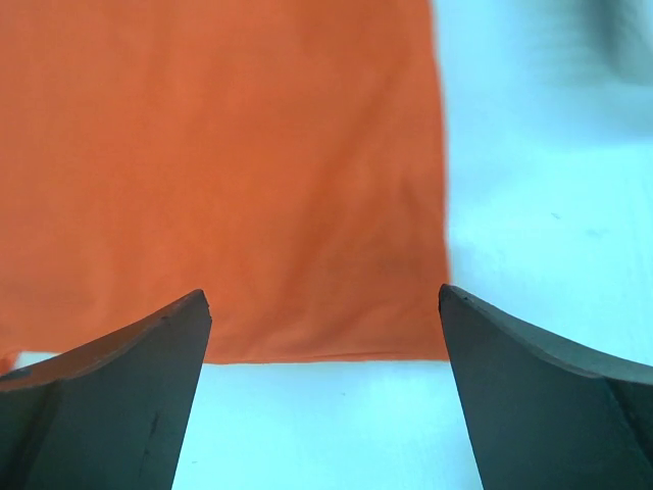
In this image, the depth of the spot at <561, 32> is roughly ten inches.
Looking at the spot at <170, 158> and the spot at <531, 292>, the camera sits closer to the spot at <531, 292>.
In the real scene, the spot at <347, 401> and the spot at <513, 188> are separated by seven inches, point to point.
